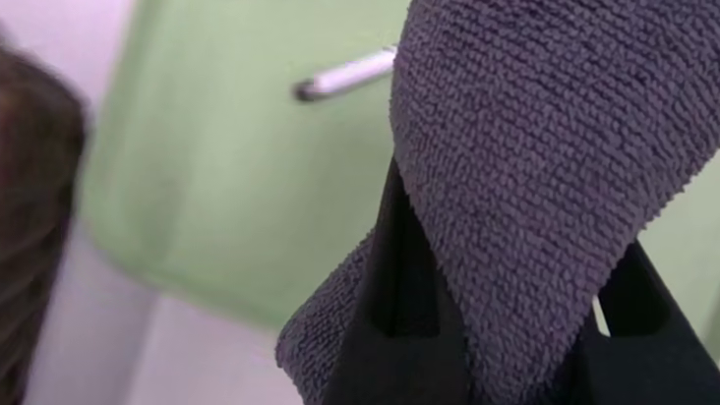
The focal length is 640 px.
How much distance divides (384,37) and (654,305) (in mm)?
188

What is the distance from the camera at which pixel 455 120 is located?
88mm

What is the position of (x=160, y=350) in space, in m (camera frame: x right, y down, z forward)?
(-0.086, 0.065, 0.296)

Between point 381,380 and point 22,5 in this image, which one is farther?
point 22,5

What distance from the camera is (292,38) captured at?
0.263 metres

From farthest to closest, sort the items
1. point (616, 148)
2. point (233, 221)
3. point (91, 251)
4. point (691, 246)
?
1. point (91, 251)
2. point (233, 221)
3. point (691, 246)
4. point (616, 148)

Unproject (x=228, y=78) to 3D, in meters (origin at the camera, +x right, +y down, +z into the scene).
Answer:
(-0.054, -0.052, 0.272)

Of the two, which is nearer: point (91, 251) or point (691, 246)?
point (691, 246)

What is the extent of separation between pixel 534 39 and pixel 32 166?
0.201 m

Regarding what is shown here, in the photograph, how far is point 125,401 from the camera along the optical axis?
0.302m

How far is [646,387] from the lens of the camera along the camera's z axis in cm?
7.5

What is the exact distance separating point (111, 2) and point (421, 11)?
228 millimetres

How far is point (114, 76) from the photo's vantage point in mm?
274

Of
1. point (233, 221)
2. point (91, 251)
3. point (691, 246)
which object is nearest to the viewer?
point (691, 246)

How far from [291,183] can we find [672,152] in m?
0.206

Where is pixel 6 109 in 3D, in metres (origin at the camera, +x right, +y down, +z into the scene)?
(-0.096, -0.026, 0.185)

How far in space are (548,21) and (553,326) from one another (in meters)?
0.040

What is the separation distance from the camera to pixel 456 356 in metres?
0.080

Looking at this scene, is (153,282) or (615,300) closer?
(615,300)

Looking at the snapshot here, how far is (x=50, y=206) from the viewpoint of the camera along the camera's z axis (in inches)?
10.38

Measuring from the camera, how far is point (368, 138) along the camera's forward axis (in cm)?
26.0

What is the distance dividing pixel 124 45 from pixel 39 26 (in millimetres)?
48

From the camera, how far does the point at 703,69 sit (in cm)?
7.2
